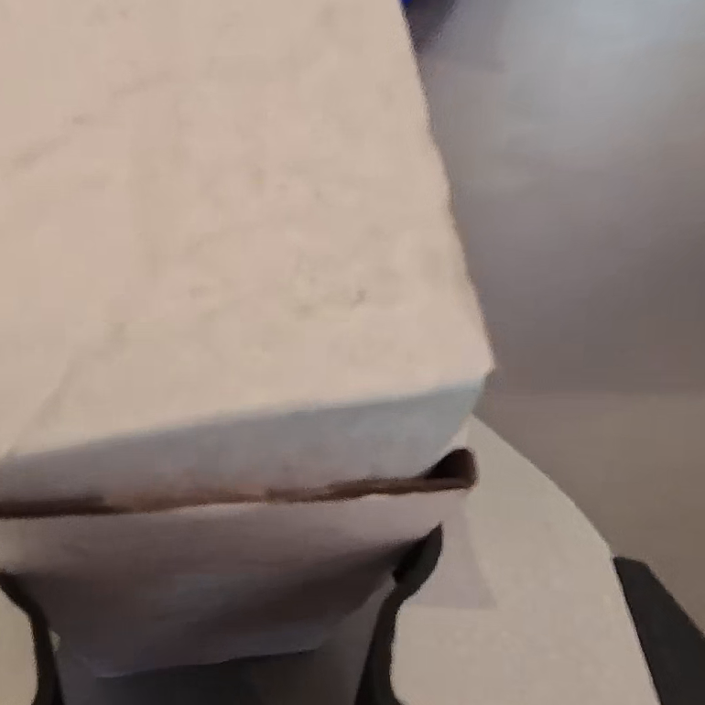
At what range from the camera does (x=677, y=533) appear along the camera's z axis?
0.196 m

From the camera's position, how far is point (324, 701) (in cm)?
15.4

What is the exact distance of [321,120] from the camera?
0.280 feet

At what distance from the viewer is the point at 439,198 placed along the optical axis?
0.081 metres

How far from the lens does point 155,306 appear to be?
0.072 m

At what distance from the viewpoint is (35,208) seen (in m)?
0.078
